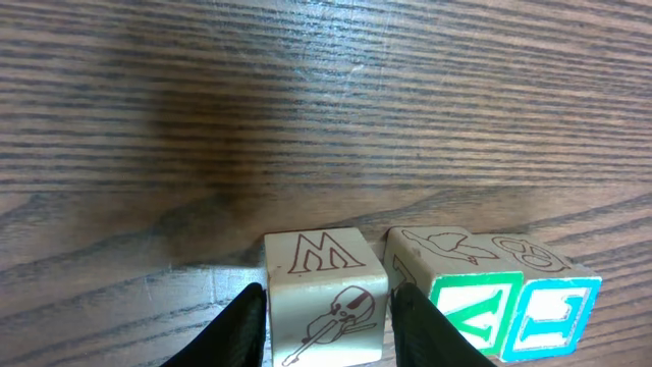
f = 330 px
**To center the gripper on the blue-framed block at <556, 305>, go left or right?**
right

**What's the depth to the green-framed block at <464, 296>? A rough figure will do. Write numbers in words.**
nine centimetres

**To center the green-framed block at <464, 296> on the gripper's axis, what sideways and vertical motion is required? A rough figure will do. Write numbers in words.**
four centimetres to the right, one centimetre up

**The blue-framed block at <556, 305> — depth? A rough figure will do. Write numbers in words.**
ten centimetres

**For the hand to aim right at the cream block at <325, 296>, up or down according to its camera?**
up

